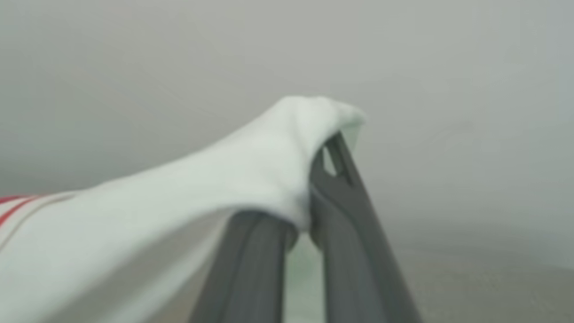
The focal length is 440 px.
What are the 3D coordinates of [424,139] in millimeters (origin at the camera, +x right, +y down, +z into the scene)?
(160, -26, 505)

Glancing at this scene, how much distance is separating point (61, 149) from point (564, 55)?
62.0 cm

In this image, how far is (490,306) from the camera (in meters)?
0.392

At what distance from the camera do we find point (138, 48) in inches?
19.02

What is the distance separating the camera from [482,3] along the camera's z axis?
1.310ft

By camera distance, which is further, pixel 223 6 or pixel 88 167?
pixel 88 167

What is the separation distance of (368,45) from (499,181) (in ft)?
0.788

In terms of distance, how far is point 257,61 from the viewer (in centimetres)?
47.2

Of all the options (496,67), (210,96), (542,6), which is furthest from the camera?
(210,96)

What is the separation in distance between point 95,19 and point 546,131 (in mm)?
519

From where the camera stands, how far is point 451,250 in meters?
0.611

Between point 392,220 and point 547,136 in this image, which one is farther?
point 392,220

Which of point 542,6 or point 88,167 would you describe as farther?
point 88,167

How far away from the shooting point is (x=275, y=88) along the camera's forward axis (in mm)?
490

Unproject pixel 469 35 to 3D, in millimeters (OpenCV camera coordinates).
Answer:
(185, -127, 420)

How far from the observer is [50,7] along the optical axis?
18.35 inches

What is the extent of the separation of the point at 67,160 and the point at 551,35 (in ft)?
2.001

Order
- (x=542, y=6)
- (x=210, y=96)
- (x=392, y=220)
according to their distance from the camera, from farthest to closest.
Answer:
(x=392, y=220), (x=210, y=96), (x=542, y=6)

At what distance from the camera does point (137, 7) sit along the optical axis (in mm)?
452

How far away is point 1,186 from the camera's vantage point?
66.3 centimetres

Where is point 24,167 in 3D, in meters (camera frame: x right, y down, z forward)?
(-0.374, 0.007, 0.631)

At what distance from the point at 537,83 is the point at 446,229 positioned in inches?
9.03

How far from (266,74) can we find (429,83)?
180 millimetres
